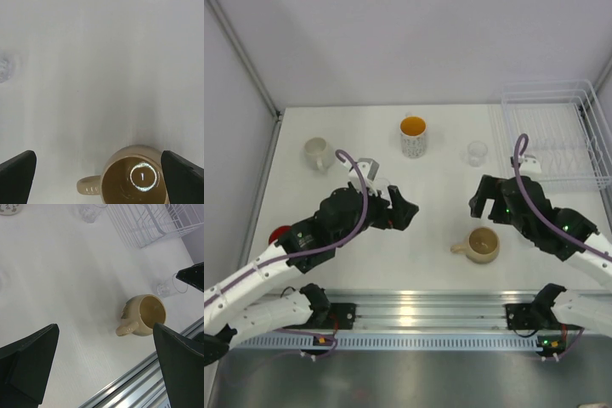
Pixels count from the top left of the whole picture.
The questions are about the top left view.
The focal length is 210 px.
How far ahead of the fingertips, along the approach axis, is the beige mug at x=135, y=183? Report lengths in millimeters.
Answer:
62 millimeters
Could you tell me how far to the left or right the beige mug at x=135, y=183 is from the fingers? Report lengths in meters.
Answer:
Right by 0.055 meters
